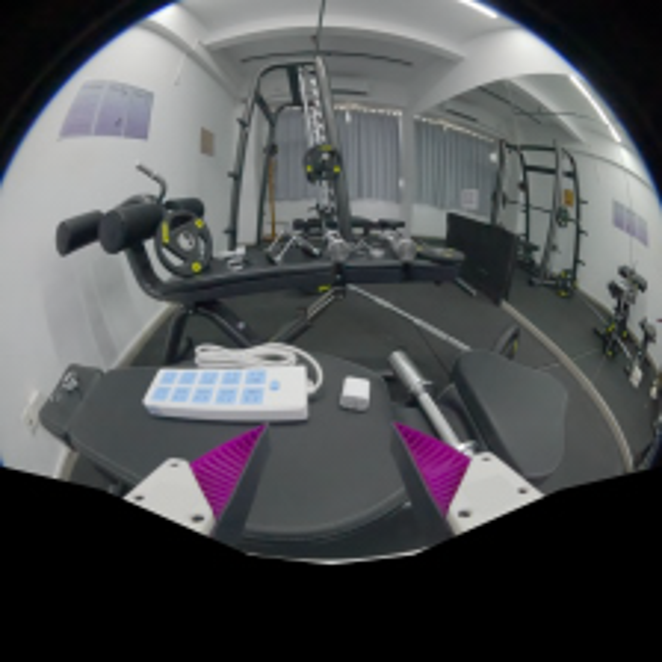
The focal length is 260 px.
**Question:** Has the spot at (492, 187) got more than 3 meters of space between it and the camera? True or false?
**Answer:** True.

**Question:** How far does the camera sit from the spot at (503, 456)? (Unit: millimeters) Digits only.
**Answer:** 305

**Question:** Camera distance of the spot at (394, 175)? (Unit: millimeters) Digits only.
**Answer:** 3890

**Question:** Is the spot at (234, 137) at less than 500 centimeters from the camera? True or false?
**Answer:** True.

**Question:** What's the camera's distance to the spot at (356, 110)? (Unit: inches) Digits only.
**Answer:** 126.3

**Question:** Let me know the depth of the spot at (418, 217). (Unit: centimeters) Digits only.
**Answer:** 431.3

